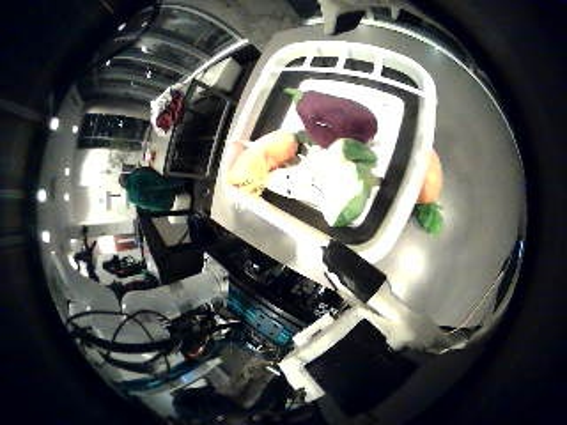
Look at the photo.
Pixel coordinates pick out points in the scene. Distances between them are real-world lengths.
Straight-line distance, the spot at pixel (x=165, y=252) to the spot at pixel (x=314, y=262)?
Answer: 0.688 metres
Depth estimate for the spot at pixel (x=240, y=323), please.
Answer: 0.365 metres
How far back from the lens is the spot at pixel (x=287, y=149)?
Answer: 0.228 metres
